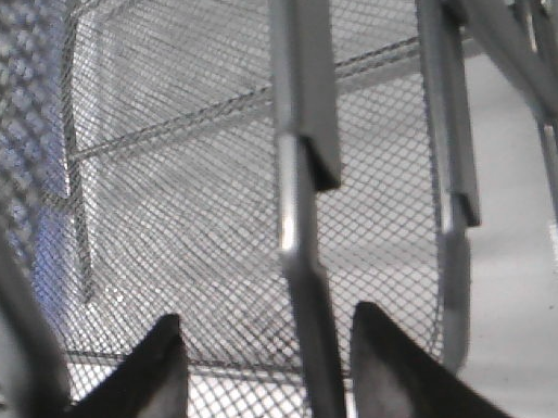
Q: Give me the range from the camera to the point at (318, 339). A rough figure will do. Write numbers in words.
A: eighty millimetres
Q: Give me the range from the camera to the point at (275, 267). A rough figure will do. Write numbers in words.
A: two hundred forty millimetres
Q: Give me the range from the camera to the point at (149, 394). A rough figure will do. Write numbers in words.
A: eighty-four millimetres
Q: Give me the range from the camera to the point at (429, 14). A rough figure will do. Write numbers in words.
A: one hundred thirty-one millimetres
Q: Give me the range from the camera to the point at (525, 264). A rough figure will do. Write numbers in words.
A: one hundred eighty-five millimetres
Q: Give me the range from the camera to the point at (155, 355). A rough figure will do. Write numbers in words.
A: ninety-two millimetres
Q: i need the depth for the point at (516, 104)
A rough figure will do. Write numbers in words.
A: one hundred ninety millimetres
